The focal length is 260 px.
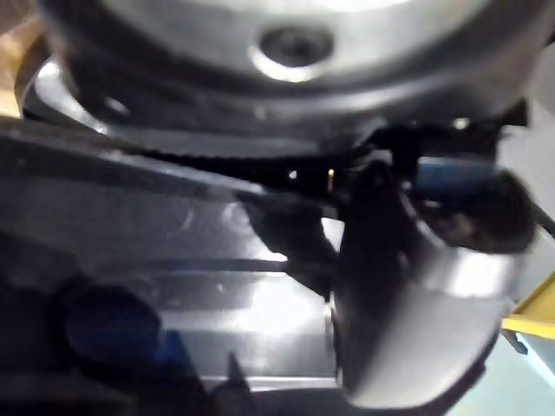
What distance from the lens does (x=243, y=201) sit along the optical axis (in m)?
0.079

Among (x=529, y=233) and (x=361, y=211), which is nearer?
(x=529, y=233)

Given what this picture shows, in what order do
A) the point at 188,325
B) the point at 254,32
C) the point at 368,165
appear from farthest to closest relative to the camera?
the point at 188,325
the point at 368,165
the point at 254,32

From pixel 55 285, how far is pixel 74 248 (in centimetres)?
1.3

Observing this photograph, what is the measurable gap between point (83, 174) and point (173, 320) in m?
0.050

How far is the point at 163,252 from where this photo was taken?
0.256ft

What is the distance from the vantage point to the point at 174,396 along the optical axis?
0.289ft

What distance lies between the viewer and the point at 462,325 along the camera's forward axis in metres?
0.046

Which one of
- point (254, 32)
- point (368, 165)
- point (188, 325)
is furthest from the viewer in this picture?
point (188, 325)

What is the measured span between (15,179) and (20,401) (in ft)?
0.210

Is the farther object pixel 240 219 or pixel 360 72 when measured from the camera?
pixel 240 219

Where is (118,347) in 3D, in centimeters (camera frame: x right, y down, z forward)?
(-5.5, 4.0, 8.3)

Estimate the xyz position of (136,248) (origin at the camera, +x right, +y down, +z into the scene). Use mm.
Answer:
(-45, 8, 76)

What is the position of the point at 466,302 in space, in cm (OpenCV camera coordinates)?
(3.0, 1.4, 4.3)

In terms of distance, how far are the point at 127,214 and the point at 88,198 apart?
0.010 meters

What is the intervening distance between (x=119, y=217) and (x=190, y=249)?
2.1cm

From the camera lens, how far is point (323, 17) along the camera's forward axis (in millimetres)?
38

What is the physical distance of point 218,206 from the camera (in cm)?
7.8

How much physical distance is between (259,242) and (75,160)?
5.3 centimetres

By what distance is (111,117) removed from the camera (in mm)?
53

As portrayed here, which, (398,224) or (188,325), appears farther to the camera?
(188,325)

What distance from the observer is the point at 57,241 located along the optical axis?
7.1 centimetres

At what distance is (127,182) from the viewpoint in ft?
0.229
